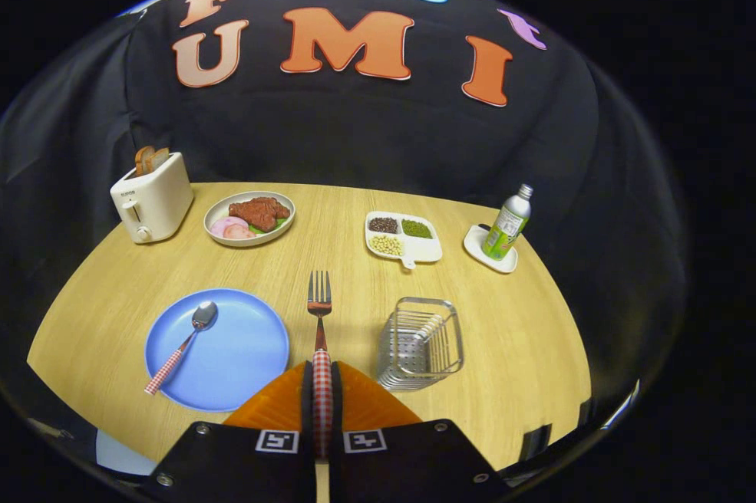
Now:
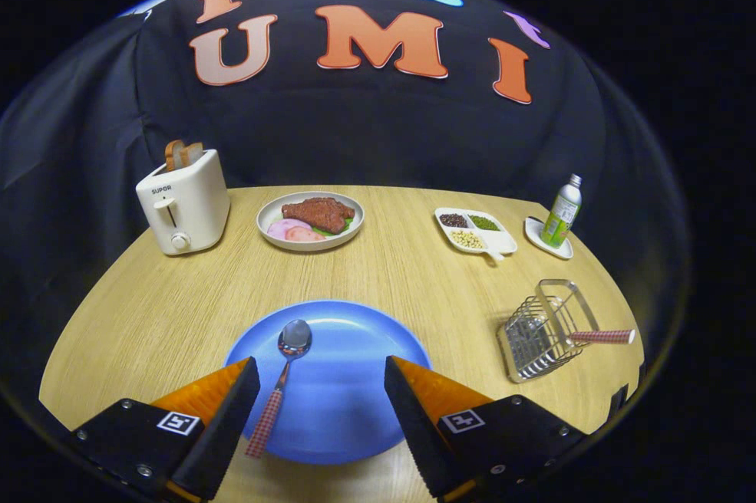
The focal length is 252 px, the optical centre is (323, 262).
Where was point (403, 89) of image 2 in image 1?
[364, 91]
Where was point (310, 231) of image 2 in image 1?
[245, 229]
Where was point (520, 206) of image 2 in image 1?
[476, 212]
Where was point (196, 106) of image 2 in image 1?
[178, 104]
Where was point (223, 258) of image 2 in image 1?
[175, 247]
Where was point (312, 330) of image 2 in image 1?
[219, 310]
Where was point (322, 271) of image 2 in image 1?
[244, 265]
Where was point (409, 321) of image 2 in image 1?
[295, 315]
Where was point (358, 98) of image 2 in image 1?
[319, 101]
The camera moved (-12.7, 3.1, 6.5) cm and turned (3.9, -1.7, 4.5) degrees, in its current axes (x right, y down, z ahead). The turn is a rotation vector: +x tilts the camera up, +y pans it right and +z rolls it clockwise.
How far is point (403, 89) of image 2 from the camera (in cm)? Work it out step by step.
Match in image 1: (364, 91)
Lens distortion: too large to triangulate
Depth by eye: about 49.2 cm
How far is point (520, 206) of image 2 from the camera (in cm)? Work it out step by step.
Match in image 1: (476, 212)
Lens distortion: too large to triangulate
Depth by eye: about 55.5 cm
